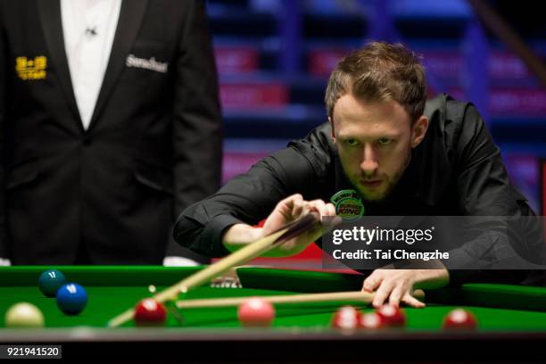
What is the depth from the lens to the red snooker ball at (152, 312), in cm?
663.7
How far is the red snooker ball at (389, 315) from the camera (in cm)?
664.7
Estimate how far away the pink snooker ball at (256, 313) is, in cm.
661.3
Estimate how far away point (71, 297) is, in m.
6.85
